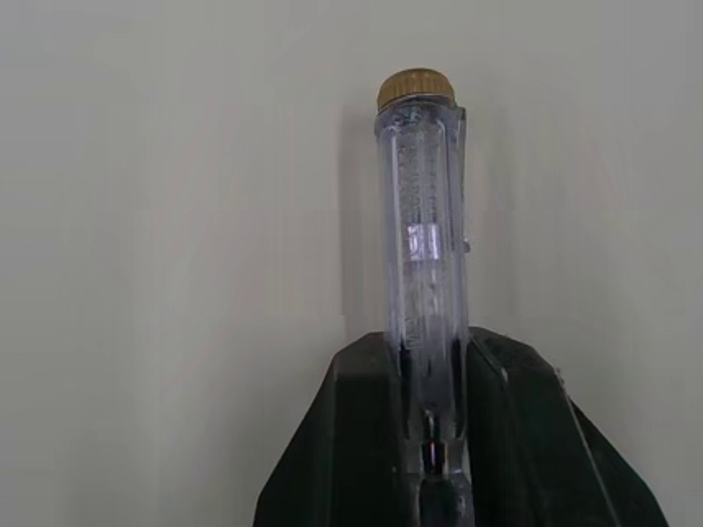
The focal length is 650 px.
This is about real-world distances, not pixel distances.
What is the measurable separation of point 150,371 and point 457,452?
0.052 metres

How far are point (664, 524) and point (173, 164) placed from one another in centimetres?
9.6

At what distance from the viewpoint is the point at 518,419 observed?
6.9cm

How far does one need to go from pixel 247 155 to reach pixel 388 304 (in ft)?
0.140

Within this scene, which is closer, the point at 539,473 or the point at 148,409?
the point at 539,473

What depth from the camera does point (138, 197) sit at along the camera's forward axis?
0.388 ft

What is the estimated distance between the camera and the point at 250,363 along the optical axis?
0.109 metres

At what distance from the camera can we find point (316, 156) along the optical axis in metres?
0.121

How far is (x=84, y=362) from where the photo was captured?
10.9cm

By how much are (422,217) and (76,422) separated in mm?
65

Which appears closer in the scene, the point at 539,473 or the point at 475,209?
the point at 539,473

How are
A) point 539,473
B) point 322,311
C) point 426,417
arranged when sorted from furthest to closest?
1. point 322,311
2. point 426,417
3. point 539,473

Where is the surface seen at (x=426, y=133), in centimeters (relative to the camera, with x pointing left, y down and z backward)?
(-1.1, -1.9, -9.9)

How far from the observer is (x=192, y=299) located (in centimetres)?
11.2

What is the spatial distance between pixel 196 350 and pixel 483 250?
0.052 m

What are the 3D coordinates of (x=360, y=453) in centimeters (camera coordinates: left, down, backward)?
(-0.1, 2.0, -6.7)

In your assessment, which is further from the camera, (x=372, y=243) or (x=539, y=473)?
(x=372, y=243)

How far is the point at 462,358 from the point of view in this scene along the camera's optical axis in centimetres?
9.2

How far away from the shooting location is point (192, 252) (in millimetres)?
115

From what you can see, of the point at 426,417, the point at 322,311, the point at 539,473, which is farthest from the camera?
the point at 322,311

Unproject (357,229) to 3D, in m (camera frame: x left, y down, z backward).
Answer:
(-0.001, -0.006, -0.117)

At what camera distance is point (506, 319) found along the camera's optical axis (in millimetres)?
111
